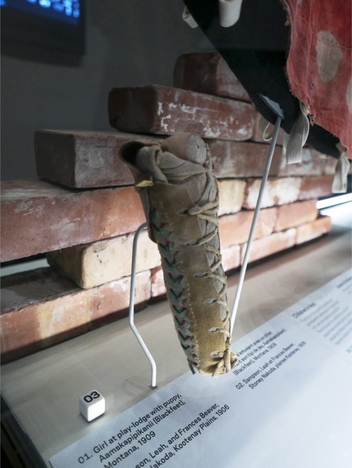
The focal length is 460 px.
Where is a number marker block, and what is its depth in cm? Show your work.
Position in the image: (91, 405)
Endpoints: (86, 420), (96, 391)
Span in the image = √((96 − 86)² + (420 − 391)²) = 31 px
Real span ≈ 3.2 cm
Depth = focal length × real span / span in the image = 460 × 3.2 / 31 = 47.5 cm
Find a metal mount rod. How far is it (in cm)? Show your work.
Position in the image: (254, 221)
Endpoints: (230, 332), (278, 117)
Span in the image = √((278 − 230)² + (332 − 117)²) = 220 px
Real span ≈ 25.5 cm
Depth = focal length × real span / span in the image = 460 × 25.5 / 220 = 53.3 cm
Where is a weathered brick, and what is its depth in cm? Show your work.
Position in the image: (179, 112)
Endpoints: (108, 105), (253, 121)
Span in the image = √((253 − 108)² + (121 − 105)²) = 146 px
Real span ≈ 19.0 cm
Depth = focal length × real span / span in the image = 460 × 19.0 / 146 = 59.9 cm
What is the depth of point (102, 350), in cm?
58.4
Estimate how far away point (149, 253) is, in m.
0.639
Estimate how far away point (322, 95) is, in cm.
52.9
